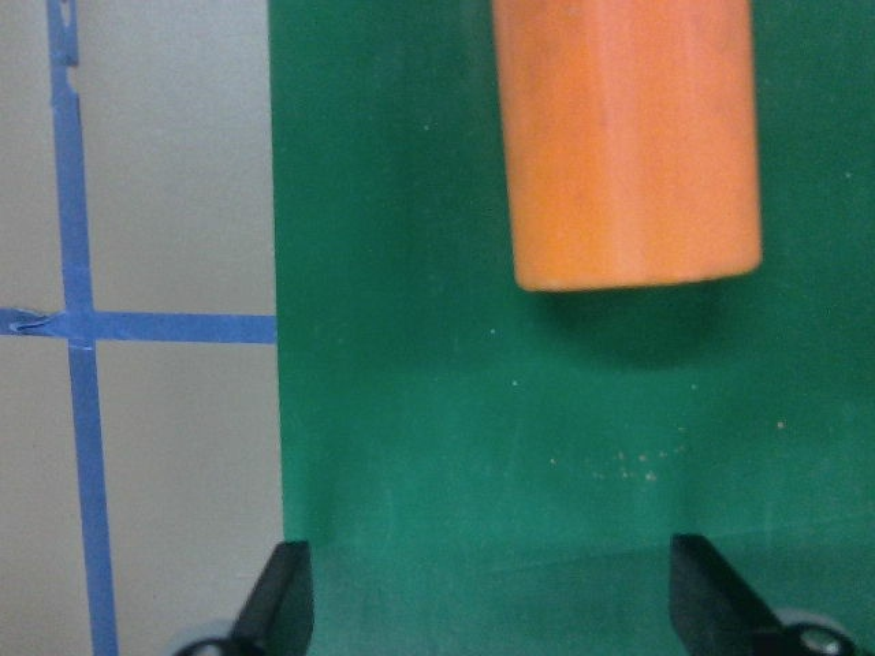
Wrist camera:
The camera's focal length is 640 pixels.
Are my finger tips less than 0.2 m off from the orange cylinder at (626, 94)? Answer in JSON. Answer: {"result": true}
